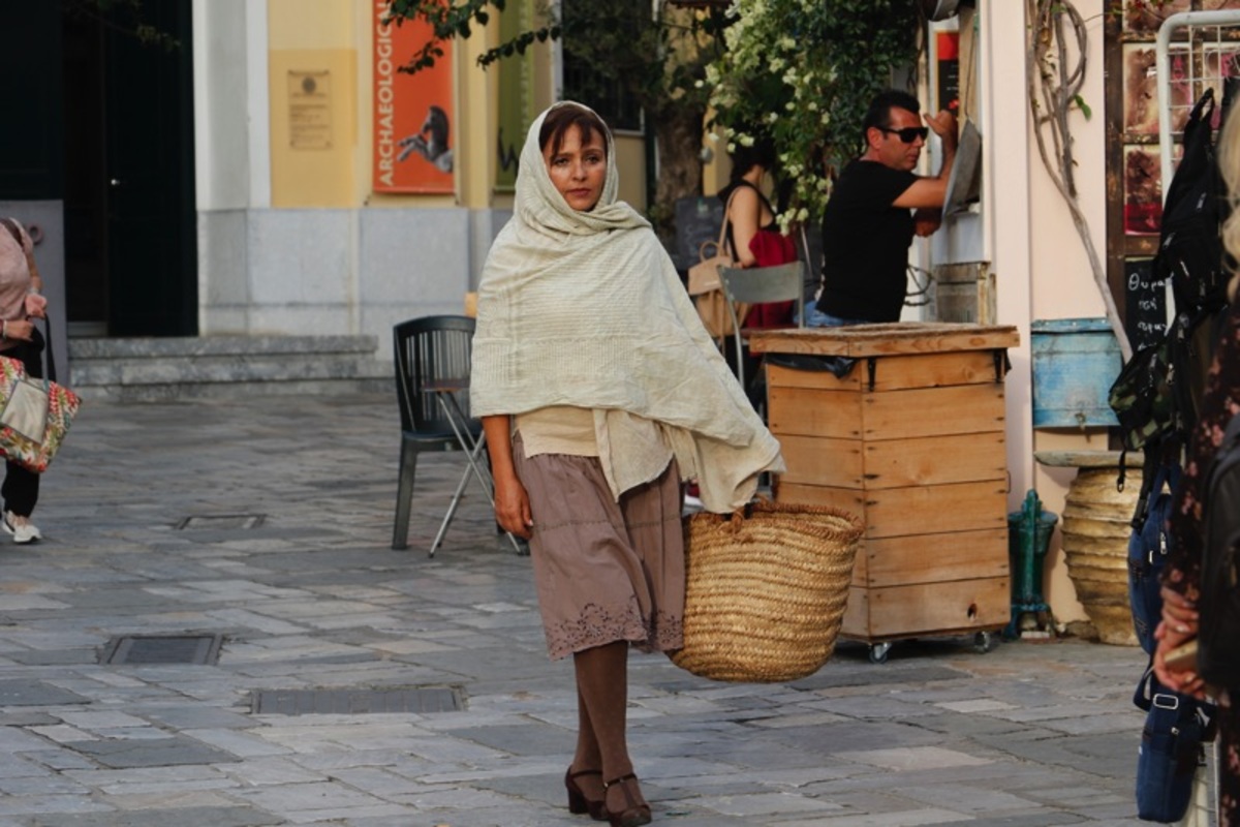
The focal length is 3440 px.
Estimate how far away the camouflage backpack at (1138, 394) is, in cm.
840.4
